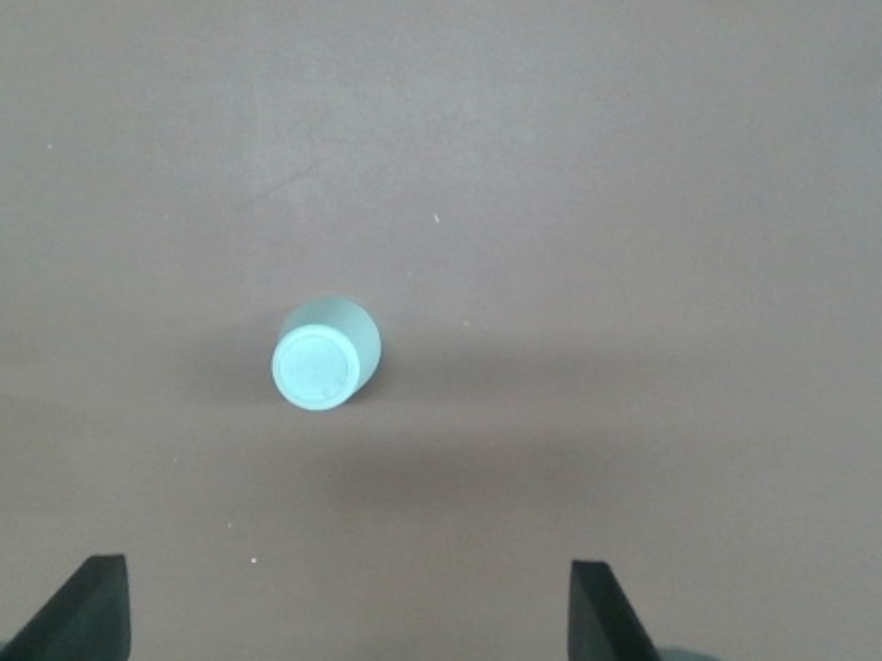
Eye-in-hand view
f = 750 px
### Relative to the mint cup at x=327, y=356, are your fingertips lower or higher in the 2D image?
lower

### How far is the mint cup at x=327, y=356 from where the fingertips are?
about 31.3 centimetres

